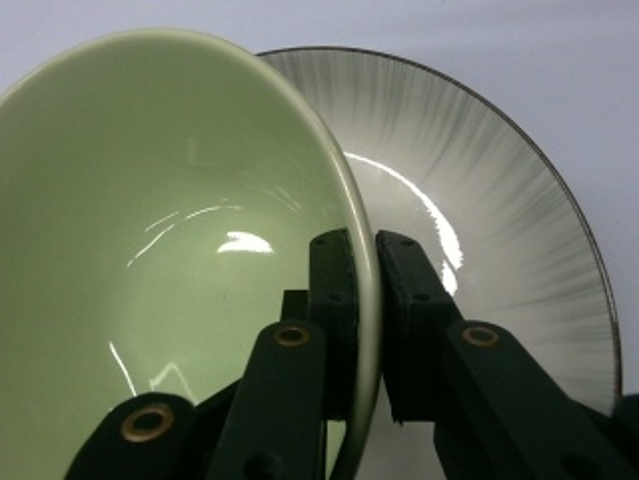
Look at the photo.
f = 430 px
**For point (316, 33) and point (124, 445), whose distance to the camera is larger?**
point (316, 33)

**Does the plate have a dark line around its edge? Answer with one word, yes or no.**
Yes

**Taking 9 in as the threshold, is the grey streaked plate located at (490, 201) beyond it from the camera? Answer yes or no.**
no

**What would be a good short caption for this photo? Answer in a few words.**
Gripper holding a green bowl's rim

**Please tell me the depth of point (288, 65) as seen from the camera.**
around 5.6 in

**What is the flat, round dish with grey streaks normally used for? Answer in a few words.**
Serving or eating food

